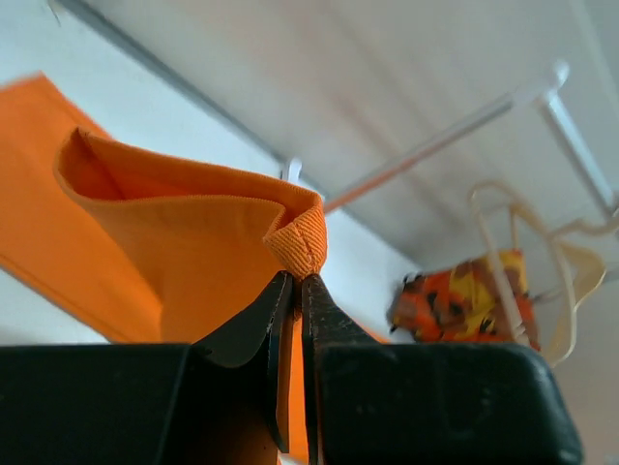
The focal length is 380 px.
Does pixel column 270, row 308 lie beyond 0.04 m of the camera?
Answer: Yep
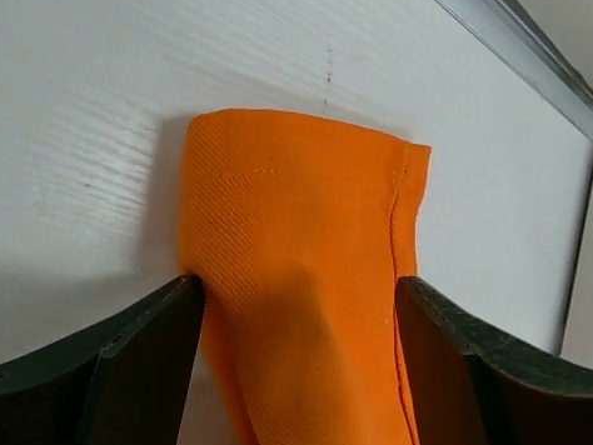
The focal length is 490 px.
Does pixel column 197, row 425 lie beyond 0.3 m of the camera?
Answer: Nope
